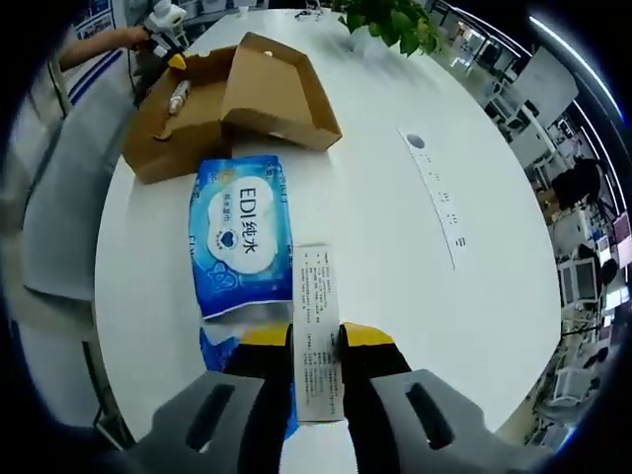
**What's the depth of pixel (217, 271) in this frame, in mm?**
192 millimetres

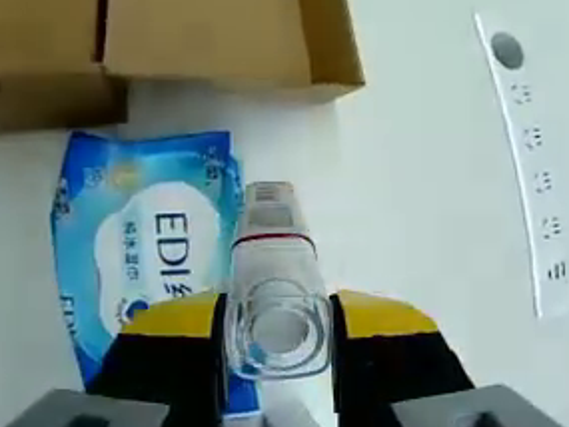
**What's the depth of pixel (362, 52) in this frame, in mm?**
307 millimetres

